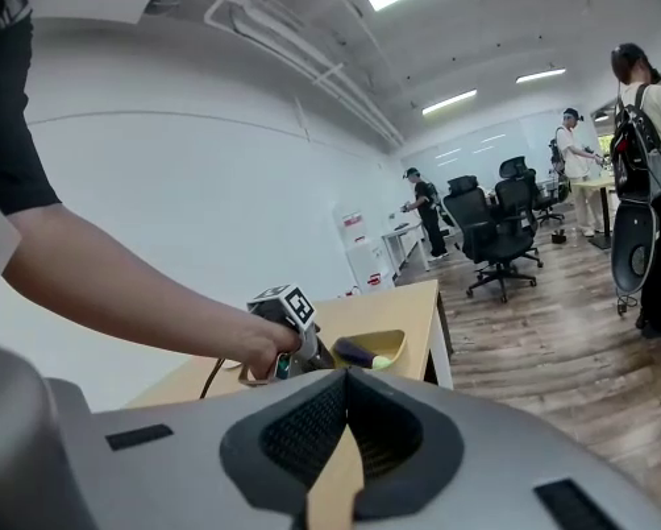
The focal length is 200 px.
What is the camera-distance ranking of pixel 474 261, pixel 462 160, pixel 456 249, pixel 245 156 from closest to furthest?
pixel 245 156
pixel 474 261
pixel 456 249
pixel 462 160

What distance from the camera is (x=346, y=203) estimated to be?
6.369ft

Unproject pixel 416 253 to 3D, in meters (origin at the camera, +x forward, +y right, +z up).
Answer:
(3.865, 1.776, 0.237)

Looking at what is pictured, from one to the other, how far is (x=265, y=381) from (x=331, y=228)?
1.766 meters

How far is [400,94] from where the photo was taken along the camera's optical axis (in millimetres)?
3327

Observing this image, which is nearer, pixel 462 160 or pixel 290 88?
pixel 290 88

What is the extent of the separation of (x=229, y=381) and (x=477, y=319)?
1.650 metres

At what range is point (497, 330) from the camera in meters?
1.080

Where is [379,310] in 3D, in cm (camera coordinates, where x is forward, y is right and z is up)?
(58.5, 15.0, -14.0)

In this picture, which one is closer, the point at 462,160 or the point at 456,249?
the point at 456,249

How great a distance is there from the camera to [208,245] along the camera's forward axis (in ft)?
3.259

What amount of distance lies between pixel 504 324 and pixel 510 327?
51 millimetres

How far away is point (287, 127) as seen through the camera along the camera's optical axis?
1710 mm

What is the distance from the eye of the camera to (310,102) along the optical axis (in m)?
2.146

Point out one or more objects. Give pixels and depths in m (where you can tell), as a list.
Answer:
- bowl [391, 340]: 0.380 m
- eggplant [354, 351]

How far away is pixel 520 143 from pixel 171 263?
5.836 m

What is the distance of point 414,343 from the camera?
37.2 centimetres

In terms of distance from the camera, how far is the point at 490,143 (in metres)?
3.130
